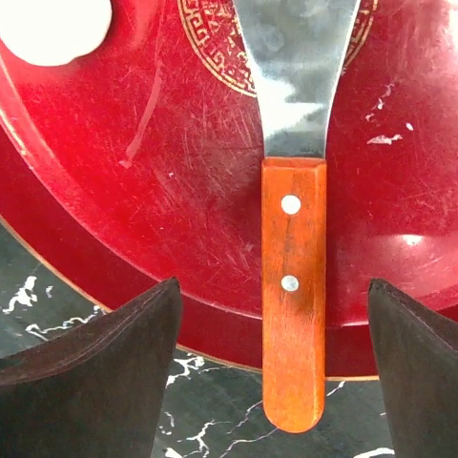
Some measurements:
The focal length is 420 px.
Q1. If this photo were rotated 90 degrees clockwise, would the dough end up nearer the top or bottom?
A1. Top.

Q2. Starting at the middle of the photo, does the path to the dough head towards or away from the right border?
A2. Away from.

